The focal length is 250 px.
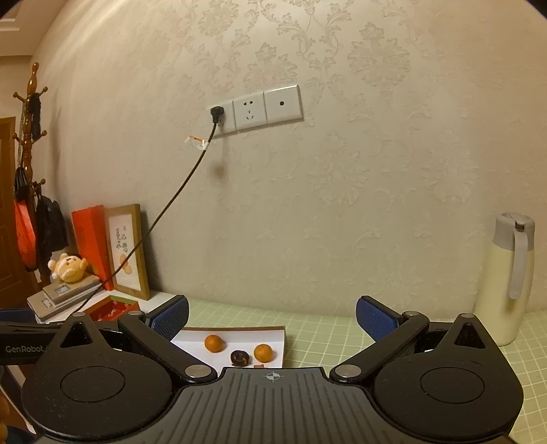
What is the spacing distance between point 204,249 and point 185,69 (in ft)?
1.854

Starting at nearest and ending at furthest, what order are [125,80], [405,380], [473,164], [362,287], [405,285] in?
[405,380] < [473,164] < [405,285] < [362,287] < [125,80]

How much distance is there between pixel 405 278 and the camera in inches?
21.52

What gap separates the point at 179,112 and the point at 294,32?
404 mm

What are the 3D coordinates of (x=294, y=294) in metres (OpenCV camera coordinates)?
(0.060, 0.158, 0.679)

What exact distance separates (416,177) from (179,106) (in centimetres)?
66.7

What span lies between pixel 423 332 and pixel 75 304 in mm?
1148

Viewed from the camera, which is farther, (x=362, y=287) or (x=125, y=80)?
(x=125, y=80)

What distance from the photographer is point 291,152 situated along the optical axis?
0.578 metres

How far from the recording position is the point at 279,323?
24.54 inches

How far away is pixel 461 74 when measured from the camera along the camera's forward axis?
36.0 centimetres

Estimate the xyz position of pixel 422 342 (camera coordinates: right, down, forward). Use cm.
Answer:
(5.5, 3.9, 7.7)

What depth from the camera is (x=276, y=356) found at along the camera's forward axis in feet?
1.661

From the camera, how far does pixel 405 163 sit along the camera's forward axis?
0.481 meters

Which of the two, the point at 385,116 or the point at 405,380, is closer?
the point at 405,380

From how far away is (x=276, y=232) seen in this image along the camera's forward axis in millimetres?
651

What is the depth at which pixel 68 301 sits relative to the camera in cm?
76.6
